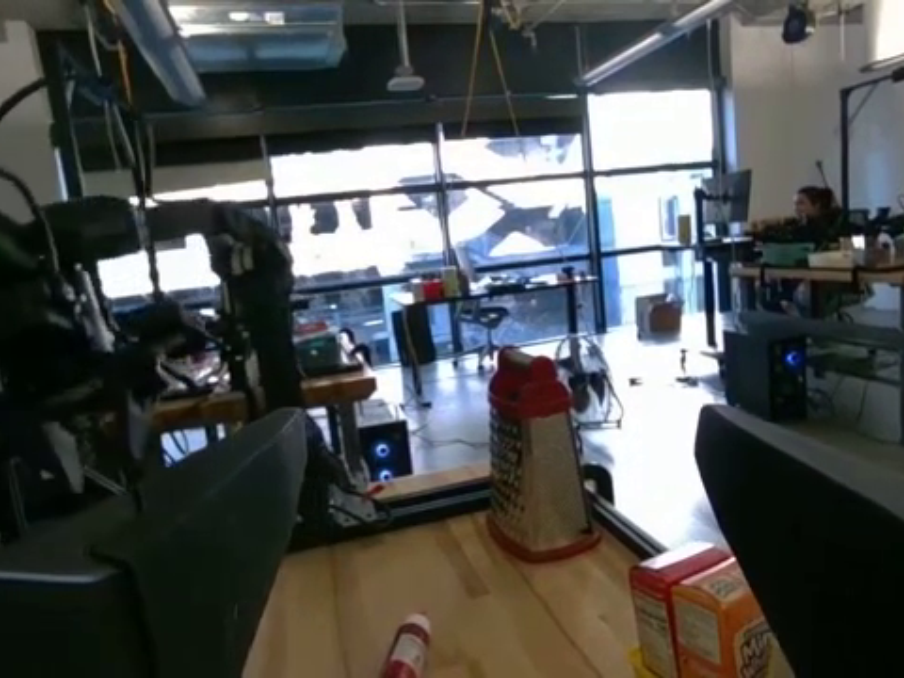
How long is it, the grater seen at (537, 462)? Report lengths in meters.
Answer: Estimated 0.26 meters.
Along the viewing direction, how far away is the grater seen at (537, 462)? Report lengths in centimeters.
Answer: Close to 73 centimeters.
